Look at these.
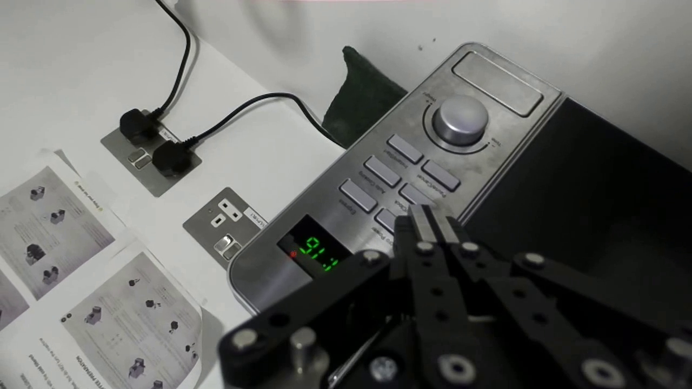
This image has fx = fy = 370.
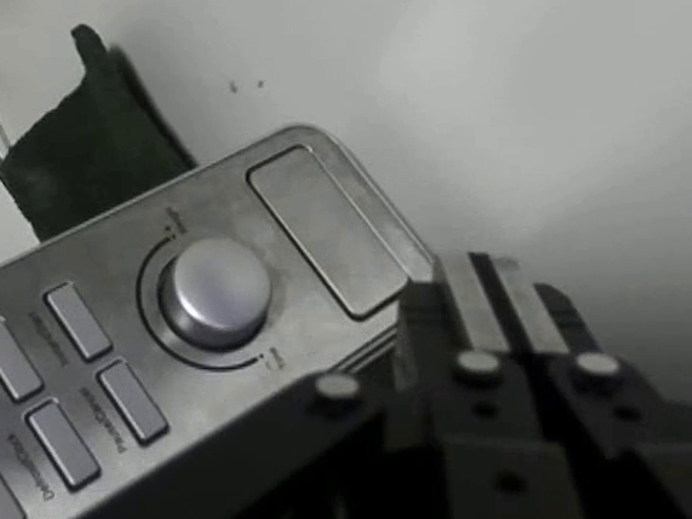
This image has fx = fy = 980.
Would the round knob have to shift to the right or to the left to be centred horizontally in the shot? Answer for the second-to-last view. left
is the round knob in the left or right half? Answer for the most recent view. left
